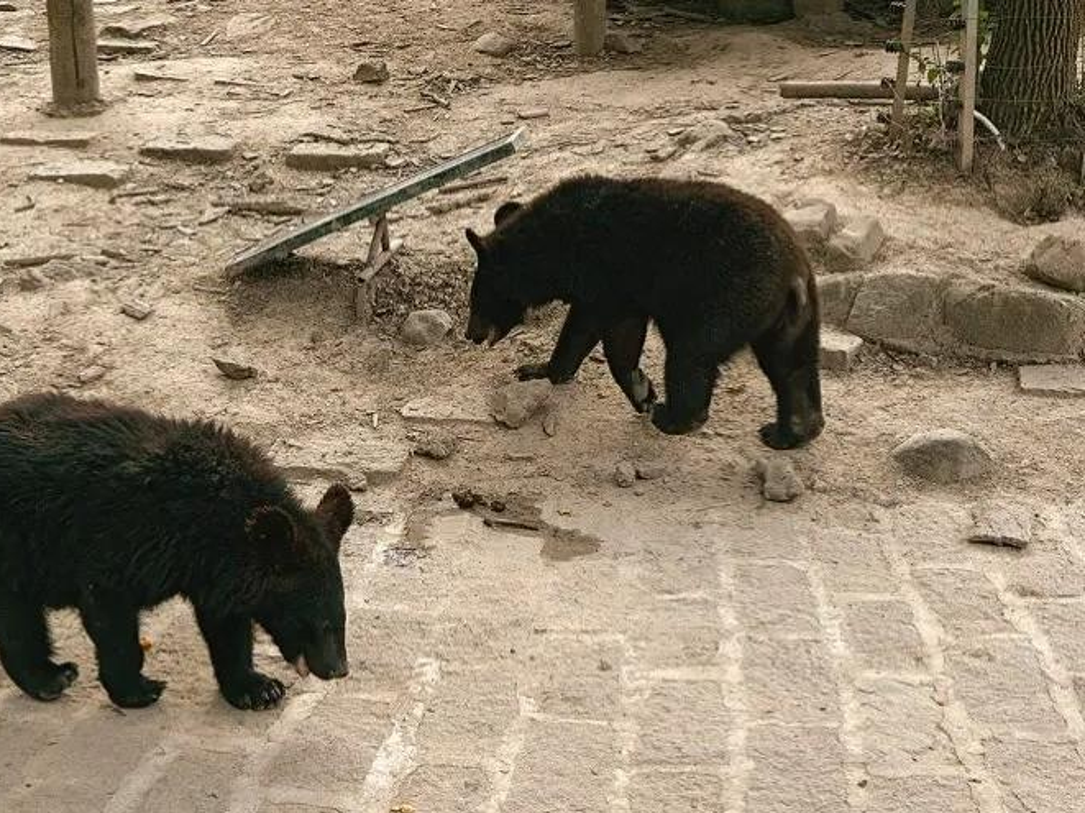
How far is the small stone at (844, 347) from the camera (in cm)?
835.9
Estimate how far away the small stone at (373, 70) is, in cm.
1260.9
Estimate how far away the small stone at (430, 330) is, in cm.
875.8
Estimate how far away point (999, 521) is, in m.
6.711
